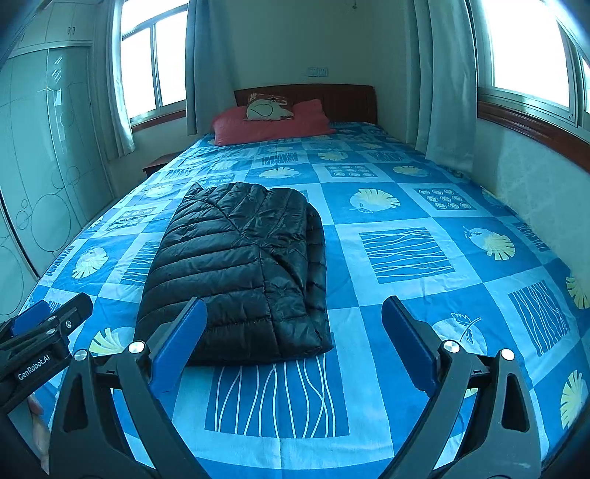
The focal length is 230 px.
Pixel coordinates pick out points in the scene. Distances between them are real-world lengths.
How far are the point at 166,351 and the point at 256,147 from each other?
1.256 m

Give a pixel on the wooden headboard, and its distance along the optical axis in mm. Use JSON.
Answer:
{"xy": [332, 98], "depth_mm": 1589}

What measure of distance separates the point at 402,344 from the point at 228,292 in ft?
0.583

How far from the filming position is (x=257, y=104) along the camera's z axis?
1389 millimetres

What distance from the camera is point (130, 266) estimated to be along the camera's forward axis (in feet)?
1.304

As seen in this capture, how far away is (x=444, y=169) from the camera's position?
2.464 ft

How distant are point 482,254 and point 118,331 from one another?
27.80 inches

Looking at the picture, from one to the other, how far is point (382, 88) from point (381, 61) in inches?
9.61

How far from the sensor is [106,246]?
46.0 centimetres

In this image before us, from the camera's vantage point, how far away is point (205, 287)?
23.0cm

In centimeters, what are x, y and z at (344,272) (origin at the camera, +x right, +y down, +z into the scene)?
(8.3, 5.9, 37.4)

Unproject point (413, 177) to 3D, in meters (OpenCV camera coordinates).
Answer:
(0.421, -0.212, 0.708)

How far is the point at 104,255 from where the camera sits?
0.428 meters

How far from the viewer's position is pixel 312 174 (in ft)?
2.447

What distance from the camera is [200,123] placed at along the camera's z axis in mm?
1617

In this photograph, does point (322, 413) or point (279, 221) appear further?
point (279, 221)

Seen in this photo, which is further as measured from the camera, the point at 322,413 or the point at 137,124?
the point at 137,124

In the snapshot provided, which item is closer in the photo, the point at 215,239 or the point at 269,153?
the point at 215,239
